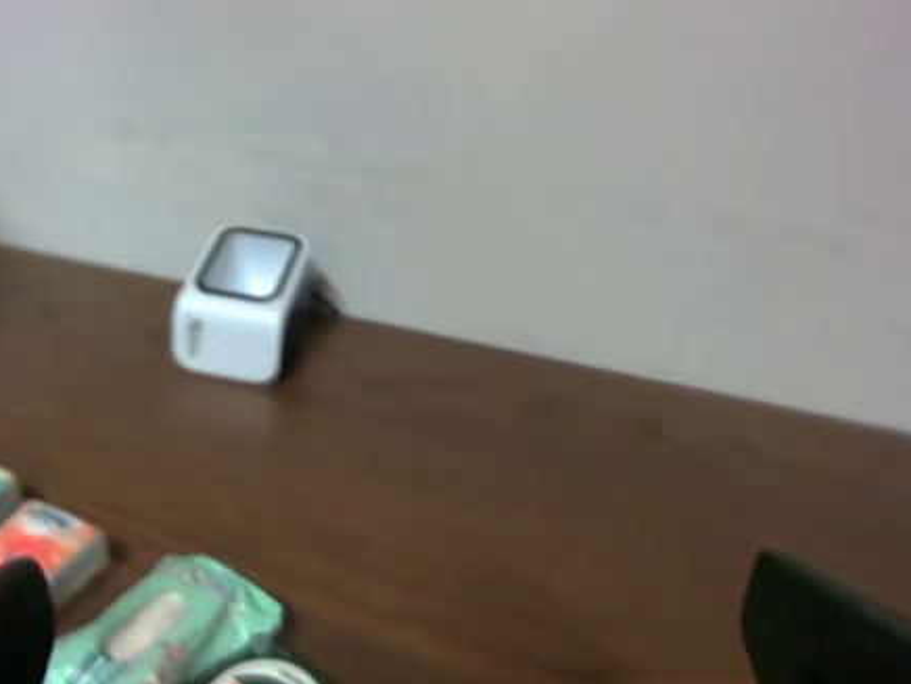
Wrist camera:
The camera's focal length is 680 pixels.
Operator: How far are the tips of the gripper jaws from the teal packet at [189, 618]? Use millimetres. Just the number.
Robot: 253
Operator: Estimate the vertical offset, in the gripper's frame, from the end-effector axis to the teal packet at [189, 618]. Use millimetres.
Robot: down by 164
